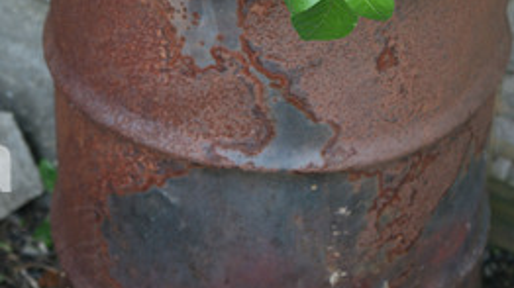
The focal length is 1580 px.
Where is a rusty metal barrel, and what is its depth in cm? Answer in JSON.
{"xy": [269, 165], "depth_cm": 210.6}
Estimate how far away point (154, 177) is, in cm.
218.1
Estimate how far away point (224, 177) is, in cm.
214.5
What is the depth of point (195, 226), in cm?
219.0
